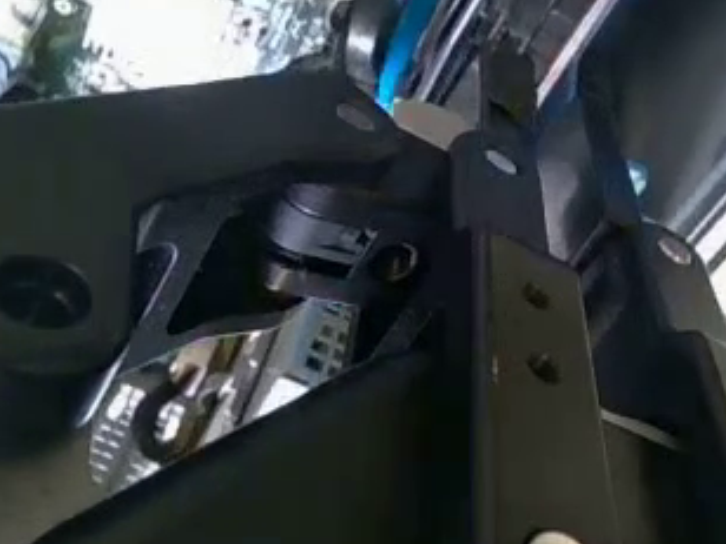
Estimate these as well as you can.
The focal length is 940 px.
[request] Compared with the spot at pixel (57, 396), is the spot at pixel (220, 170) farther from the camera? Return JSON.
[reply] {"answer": true}
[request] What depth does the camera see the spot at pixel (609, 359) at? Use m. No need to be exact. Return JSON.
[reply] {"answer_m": 0.11}
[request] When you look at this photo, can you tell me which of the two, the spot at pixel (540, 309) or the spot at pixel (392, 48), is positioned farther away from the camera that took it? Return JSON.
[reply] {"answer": "spot at pixel (392, 48)"}
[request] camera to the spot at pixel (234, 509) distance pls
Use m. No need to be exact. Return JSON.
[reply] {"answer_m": 0.07}
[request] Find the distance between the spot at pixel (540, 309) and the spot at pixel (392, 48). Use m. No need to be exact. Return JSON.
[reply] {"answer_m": 0.15}
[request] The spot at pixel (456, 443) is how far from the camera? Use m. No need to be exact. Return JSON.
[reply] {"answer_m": 0.08}
